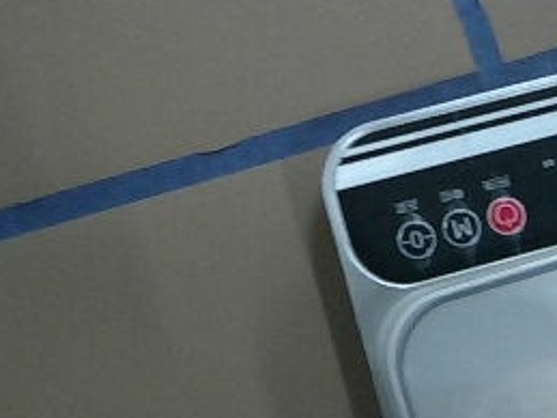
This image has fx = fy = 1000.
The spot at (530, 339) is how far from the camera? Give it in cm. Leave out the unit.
29.5
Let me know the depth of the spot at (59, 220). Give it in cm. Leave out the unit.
32.9
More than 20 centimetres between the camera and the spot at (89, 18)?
Yep.
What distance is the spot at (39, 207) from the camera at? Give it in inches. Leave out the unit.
13.0
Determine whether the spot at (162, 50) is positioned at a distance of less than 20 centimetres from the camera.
Nope.
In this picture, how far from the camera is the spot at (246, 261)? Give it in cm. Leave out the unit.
32.8
